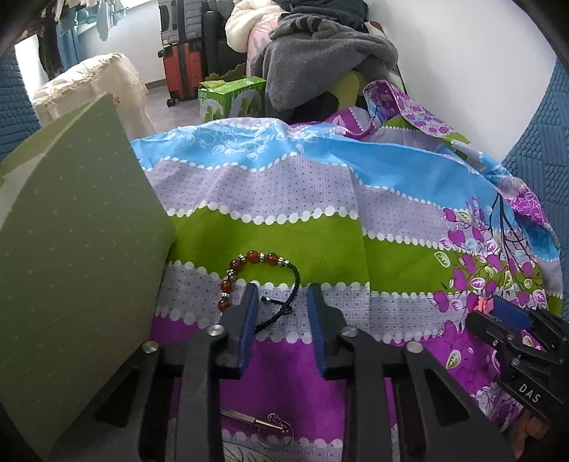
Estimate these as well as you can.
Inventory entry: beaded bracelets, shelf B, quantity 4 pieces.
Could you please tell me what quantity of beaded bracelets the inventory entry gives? 4 pieces
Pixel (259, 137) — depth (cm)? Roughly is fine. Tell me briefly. Estimated at 21 centimetres.
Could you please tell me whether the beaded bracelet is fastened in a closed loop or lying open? The bracelet is lying open in a curved shape.
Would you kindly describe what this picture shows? A dark gripper reaches over a colourful striped cloth towards a piece of jewellery with red beads and a dark cord, with a large green box on the left and a pile of clothing and other belongings in the background.
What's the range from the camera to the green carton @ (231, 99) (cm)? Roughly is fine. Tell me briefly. 48 centimetres, roughly.
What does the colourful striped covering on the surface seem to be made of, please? It seems to be made of printed fabric.
